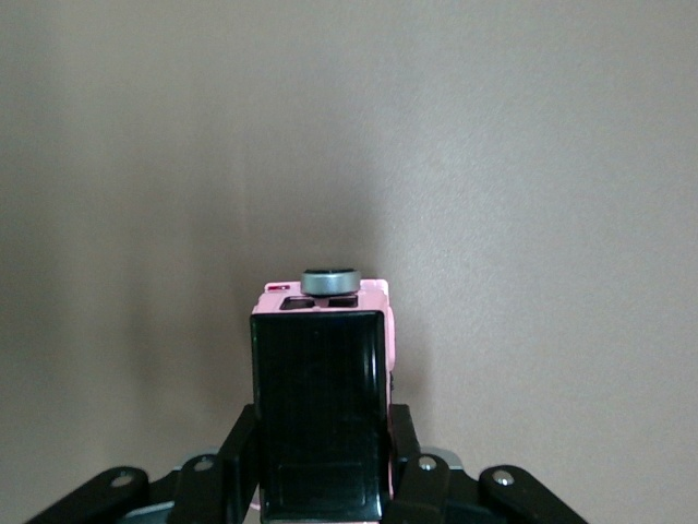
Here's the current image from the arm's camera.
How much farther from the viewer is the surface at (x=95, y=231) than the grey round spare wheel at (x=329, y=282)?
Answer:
by 52 mm
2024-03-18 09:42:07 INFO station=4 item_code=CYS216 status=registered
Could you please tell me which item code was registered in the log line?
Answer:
The registered item code is CYS216.
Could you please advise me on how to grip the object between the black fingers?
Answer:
Gently, by its two long sides
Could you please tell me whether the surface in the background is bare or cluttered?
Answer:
Bare
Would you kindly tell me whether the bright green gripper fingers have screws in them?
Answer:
Yes, but the fingers are black
